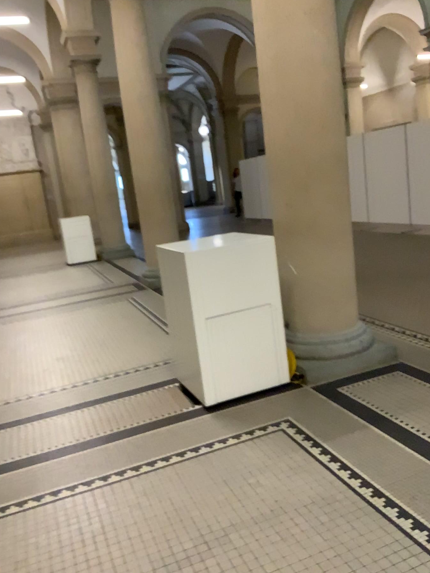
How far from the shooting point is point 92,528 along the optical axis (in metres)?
2.19

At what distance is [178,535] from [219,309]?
1.37 metres

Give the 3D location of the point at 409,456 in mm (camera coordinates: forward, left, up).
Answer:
(2416, -910, -796)

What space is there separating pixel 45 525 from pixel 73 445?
27.6 inches

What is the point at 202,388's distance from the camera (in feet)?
10.5

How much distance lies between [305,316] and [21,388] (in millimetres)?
2218

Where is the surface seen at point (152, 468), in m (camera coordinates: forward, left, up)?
(2.57, 0.31, -0.91)

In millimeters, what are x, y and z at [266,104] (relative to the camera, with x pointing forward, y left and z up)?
(3259, -331, 1161)

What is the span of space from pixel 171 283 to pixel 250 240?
0.56 metres

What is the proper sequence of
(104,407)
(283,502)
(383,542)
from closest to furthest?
1. (383,542)
2. (283,502)
3. (104,407)

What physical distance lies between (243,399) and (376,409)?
32.0 inches

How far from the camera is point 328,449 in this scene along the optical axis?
2.54m

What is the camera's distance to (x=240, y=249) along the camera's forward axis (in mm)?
3135

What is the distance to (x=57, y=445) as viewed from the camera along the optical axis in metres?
2.95

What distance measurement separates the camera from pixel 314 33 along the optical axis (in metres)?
3.11

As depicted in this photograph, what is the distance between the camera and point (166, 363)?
13.3 feet

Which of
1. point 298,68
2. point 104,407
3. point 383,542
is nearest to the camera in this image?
point 383,542

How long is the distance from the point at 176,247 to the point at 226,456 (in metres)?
1.24

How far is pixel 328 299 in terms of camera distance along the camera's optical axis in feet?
11.3

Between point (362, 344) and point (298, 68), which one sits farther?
point (362, 344)

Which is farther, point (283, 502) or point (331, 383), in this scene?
point (331, 383)

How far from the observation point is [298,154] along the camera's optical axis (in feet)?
10.7

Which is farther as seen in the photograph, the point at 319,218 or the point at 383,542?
the point at 319,218
